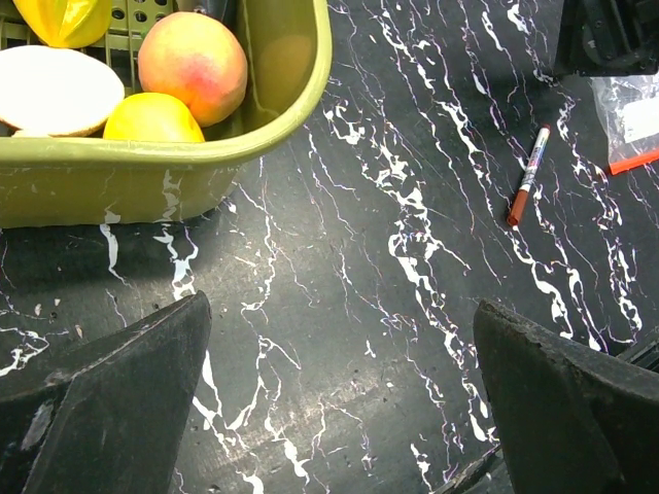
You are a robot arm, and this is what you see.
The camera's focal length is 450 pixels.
Please say whether the peach at (194, 64) lies to the right of the robot's hand. Reply YES or NO. -> NO.
Would the hand remain short of the peach at (194, 64) following a 15 in forward move along its axis? Reply YES or NO. -> NO.
